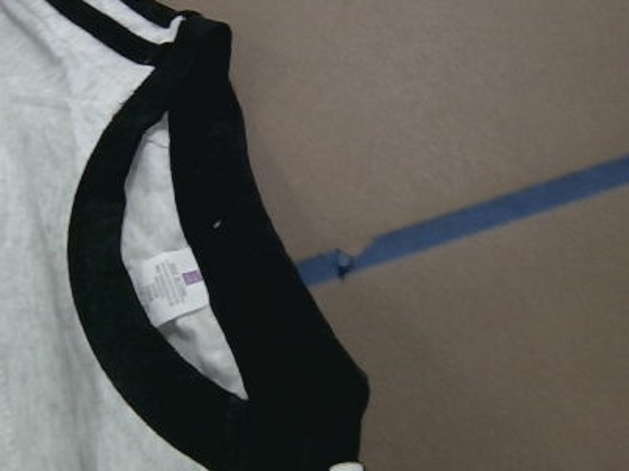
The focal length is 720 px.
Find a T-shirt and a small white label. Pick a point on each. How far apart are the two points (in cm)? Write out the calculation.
T-shirt: pixel (44, 362), depth: about 21.9 cm
Small white label: pixel (169, 284), depth: about 22.9 cm
Gap in the image plane: about 4.3 cm
Depth gap = 22.9 - 21.9 = 1.0 cm
Total distance = sqrt(gap in the image plane^2 + depth gap^2) = sqrt(4.3^2 + 1.0^2) = 4.4 cm
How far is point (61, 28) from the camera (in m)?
0.281
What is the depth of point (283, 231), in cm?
24.1
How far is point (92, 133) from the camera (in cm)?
25.6
